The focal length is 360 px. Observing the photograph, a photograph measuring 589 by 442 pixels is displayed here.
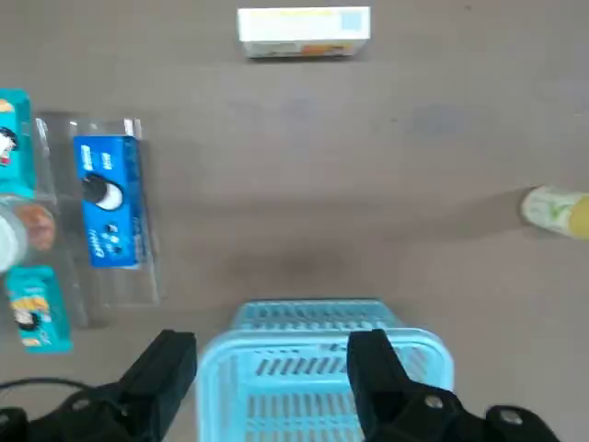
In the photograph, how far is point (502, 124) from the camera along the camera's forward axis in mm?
559

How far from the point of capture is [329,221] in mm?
578

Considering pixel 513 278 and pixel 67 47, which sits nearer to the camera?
pixel 67 47

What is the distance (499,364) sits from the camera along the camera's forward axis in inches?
26.09

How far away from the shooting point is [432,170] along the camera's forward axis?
0.57 metres

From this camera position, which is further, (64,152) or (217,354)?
(64,152)

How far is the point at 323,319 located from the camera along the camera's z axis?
0.52 metres

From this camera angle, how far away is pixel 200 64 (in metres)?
0.51

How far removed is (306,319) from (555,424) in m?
0.59

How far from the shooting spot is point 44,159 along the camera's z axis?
1.612ft

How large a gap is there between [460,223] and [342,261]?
20.7cm

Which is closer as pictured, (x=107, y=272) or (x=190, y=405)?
(x=107, y=272)

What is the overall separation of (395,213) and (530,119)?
0.26 metres

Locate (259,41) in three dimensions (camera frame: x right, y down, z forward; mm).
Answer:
(-47, -223, 431)

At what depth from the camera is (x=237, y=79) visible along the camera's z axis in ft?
1.71

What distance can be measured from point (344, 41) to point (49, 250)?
50.5cm

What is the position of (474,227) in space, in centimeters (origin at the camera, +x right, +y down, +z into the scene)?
(29.8, 0.5, 59.7)
